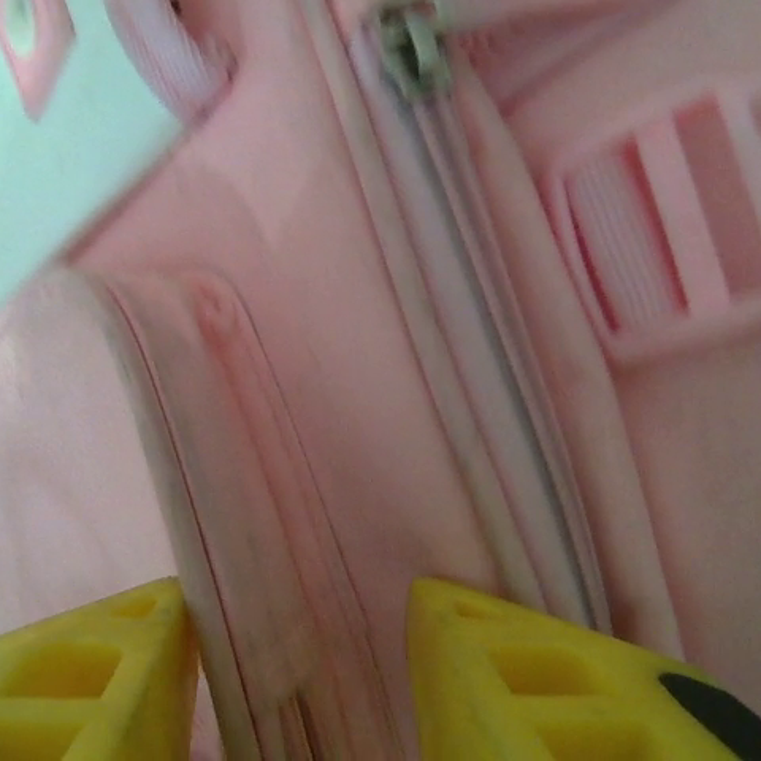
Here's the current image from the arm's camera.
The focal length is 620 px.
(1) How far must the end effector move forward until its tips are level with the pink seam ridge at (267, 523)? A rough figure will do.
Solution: 1 cm
